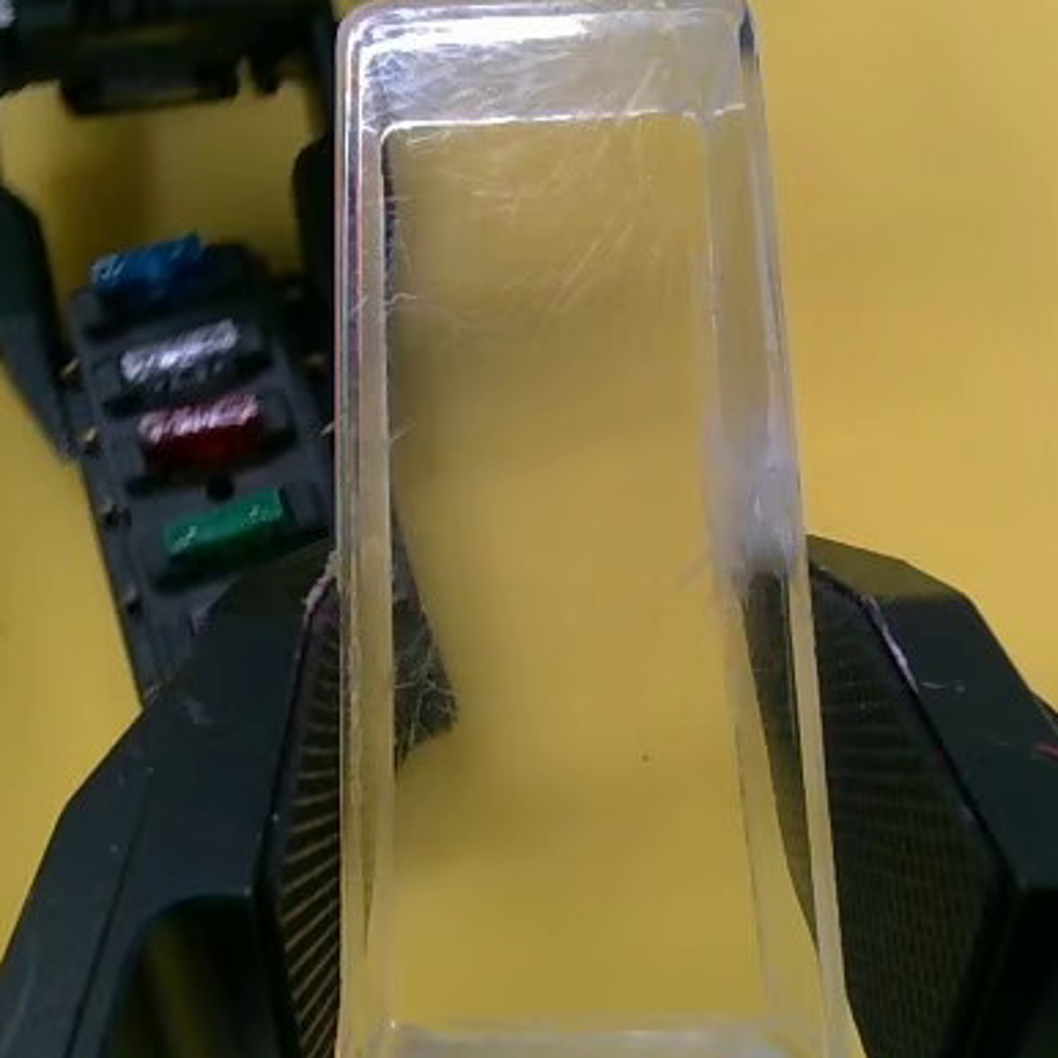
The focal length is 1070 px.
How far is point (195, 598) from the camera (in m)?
0.170
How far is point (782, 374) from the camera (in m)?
0.094
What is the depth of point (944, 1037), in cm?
6.4
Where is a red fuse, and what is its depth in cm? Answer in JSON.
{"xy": [215, 434], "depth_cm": 17.2}
